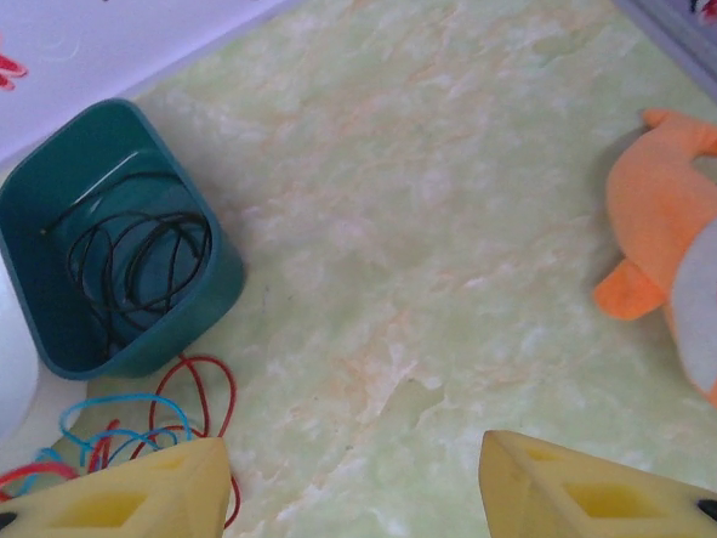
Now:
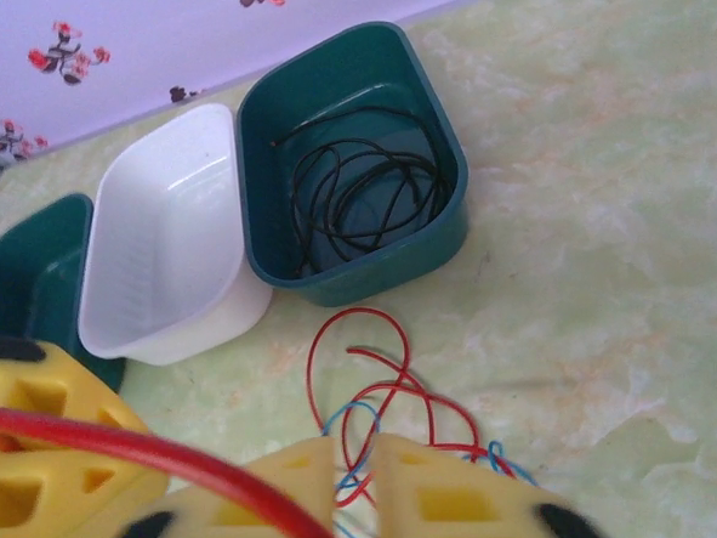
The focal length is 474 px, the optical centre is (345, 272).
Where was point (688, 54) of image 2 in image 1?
[373, 81]
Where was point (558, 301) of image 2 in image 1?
[329, 308]
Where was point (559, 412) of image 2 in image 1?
[350, 398]
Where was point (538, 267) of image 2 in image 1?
[307, 285]
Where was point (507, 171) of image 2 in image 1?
[265, 208]
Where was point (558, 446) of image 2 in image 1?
[356, 426]
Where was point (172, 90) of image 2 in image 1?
out of view
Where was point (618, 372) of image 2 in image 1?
[382, 351]
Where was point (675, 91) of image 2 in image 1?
[371, 113]
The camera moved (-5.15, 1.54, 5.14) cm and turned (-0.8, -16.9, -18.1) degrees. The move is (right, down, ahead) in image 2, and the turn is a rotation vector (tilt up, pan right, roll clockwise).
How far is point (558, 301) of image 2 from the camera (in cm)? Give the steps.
Same point in image 1: (329, 308)
Lens distortion: small
Without the rotation = (329, 308) rotated by (0.8, 16.9, 18.1) degrees = (459, 318)
Disparity in x = 459 - 558 = -99 px
Pixels from centre = 459 - 345 = 114 px
Depth = (focal length * move right - pixels from centre * move ahead) / disparity = (474 * (-5.15) - 114 * 5.14) / (-99) = (-2441.1 - 585.96) / (-99) = -3027.06 / (-99) = 30.6 cm
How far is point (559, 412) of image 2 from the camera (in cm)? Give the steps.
Same point in image 1: (350, 398)
Lens distortion: small
Without the rotation = (350, 398) rotated by (0.8, 16.9, 18.1) degrees = (451, 413)
Disparity in x = 451 - 559 = -108 px
Pixels from centre = 451 - 345 = 106 px
Depth = (focal length * move right - pixels from centre * move ahead) / disparity = (474 * (-5.15) - 106 * 5.14) / (-108) = (-2441.1 - 544.84) / (-108) = -2985.94 / (-108) = 27.6 cm
